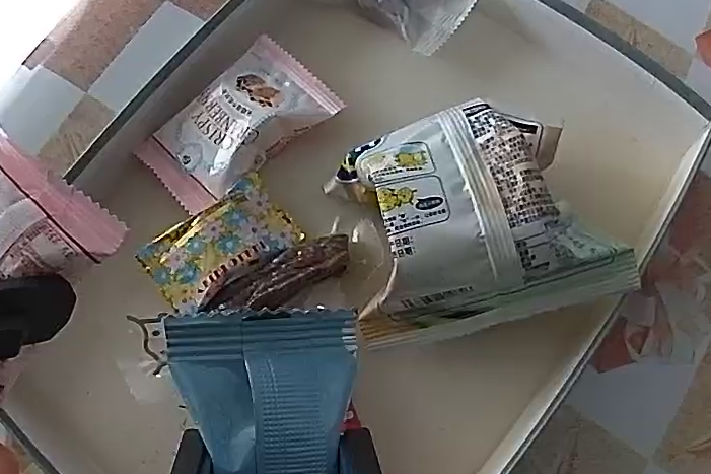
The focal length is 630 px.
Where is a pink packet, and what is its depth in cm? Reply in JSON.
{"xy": [268, 98], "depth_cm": 25.7}
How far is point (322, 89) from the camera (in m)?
0.26
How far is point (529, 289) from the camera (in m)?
0.21
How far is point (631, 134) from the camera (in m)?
0.25
